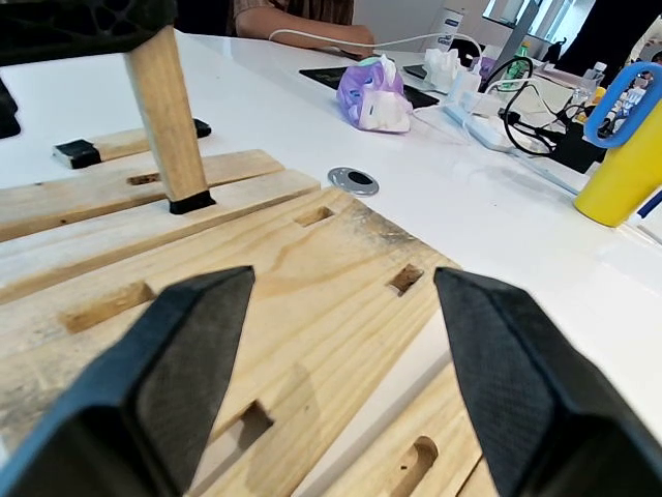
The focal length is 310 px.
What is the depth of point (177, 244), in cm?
18.2
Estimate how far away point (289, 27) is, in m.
0.76
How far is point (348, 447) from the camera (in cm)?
14.5
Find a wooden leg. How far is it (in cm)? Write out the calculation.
Pixel: (152, 64)
Edge pixels: (145, 126), (190, 116)
Size in pixels = sqrt((190 - 145)**2 + (126 - 116)**2) = 46 px
True size ~ 2.5 cm
Distance from the camera = focal length * true size / size in pixels = 310 * 2.5 / 46 = 16.8 cm
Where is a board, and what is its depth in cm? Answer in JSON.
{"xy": [343, 297], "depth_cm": 18.3}
